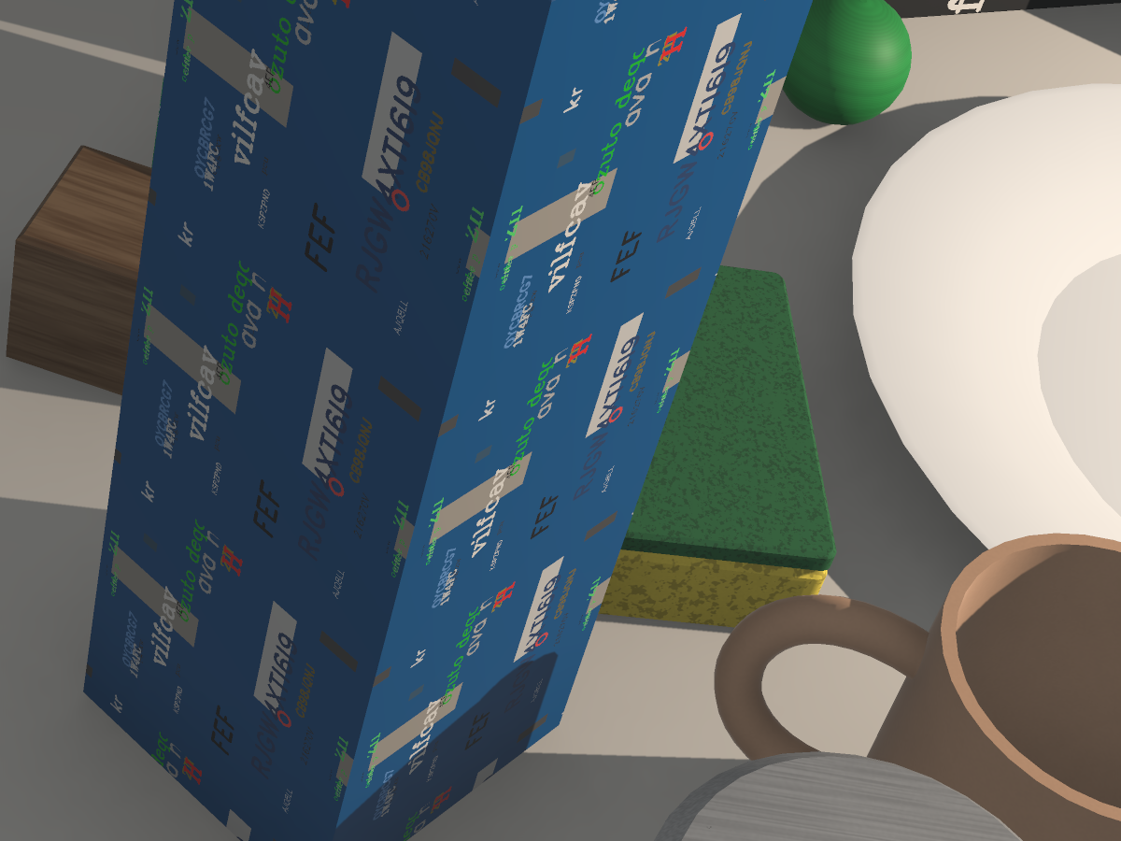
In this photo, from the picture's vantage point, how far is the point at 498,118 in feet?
1.129

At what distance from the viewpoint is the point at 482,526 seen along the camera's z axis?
42.2 cm

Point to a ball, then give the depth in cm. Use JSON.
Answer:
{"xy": [848, 61], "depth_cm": 68.2}

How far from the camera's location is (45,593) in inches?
20.43

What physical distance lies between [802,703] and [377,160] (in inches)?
8.77

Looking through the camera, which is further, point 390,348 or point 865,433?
point 865,433

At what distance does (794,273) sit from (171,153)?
0.287m

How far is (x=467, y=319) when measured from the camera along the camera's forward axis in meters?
0.368

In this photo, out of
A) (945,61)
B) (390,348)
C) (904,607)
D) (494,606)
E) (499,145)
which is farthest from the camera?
(945,61)

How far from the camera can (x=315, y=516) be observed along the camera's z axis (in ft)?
1.369

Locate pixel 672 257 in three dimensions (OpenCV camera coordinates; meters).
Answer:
(0.019, -0.028, 0.414)

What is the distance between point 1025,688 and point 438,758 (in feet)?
0.431

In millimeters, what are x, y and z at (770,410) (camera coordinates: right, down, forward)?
(50, -2, 569)

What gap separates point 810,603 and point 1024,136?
0.884 feet

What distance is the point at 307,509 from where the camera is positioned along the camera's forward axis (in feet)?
1.372

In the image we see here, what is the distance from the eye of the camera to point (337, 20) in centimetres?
35.8

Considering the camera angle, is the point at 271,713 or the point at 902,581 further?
the point at 902,581

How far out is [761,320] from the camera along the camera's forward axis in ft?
1.945
